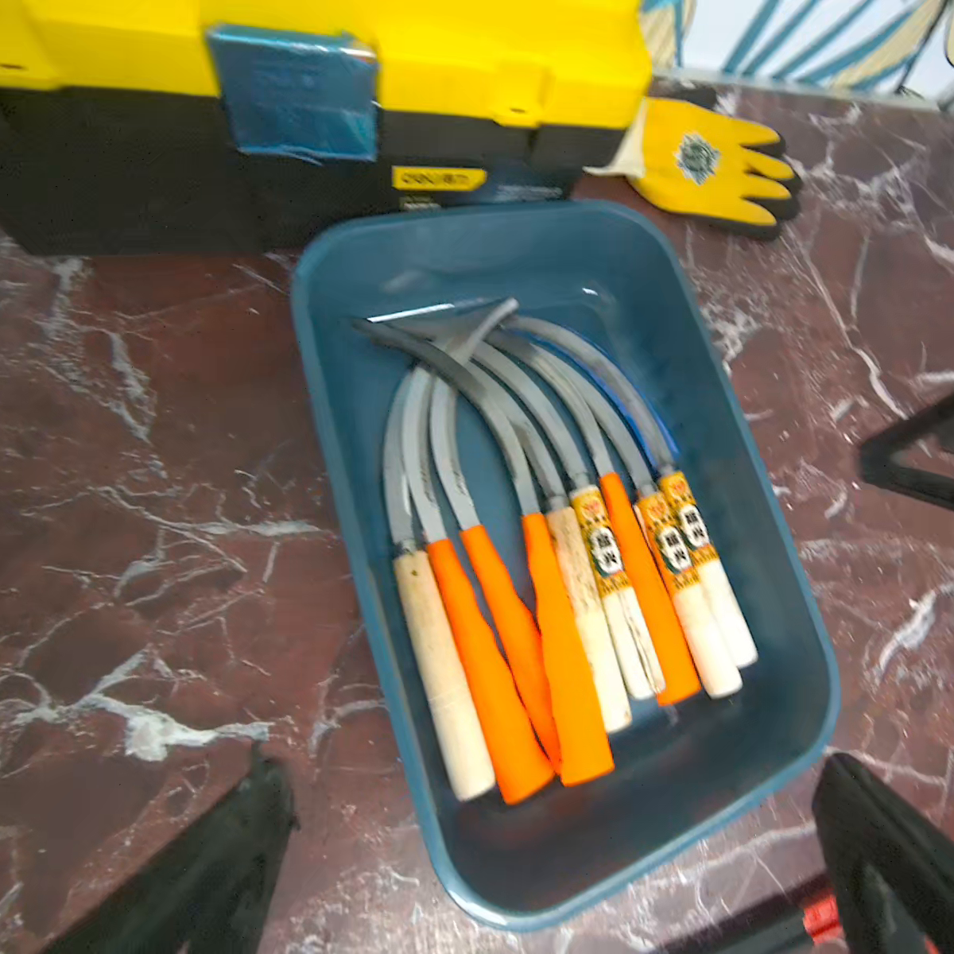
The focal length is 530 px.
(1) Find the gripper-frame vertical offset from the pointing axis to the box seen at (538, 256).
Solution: Up by 5 cm.
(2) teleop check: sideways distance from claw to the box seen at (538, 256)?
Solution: Left by 1 cm.
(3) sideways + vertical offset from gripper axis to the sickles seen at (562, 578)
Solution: Right by 1 cm and down by 12 cm.
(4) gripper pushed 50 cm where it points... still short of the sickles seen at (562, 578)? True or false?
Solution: False.
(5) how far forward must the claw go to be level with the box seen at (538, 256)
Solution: 34 cm.
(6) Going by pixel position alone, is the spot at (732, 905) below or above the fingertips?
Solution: Below.
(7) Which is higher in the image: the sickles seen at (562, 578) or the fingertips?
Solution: The sickles seen at (562, 578).
